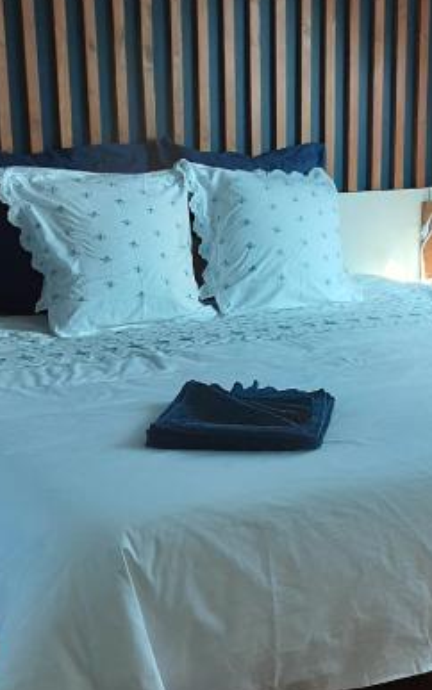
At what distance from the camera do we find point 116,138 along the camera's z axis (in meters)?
3.85

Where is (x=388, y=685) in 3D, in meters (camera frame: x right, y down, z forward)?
(0.37, 0.72, 2.31)

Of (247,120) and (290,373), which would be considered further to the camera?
(247,120)

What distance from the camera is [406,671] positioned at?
2093mm

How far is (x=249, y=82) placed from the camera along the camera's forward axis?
404 centimetres

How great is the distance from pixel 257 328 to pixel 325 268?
47 centimetres

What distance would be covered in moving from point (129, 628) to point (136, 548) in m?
0.13

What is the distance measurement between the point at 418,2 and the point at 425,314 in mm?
1534

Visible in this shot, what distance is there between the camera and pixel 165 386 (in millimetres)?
2653

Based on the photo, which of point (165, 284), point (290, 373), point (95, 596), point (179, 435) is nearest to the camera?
point (95, 596)

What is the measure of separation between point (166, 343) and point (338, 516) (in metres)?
1.19

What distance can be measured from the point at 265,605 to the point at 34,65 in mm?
2343

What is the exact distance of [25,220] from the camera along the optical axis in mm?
3315

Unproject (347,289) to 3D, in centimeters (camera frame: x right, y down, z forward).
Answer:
(44, -18, 366)

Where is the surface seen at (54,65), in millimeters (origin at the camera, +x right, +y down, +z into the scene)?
(-548, -950, 3728)

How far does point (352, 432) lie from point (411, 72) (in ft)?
8.09

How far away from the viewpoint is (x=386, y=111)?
4341 millimetres

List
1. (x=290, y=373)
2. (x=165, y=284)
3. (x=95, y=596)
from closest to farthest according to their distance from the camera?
(x=95, y=596)
(x=290, y=373)
(x=165, y=284)

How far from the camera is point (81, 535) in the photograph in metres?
1.83

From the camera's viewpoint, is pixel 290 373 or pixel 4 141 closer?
pixel 290 373

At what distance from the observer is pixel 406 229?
4402mm

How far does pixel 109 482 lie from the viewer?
6.58 ft

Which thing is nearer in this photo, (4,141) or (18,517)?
(18,517)
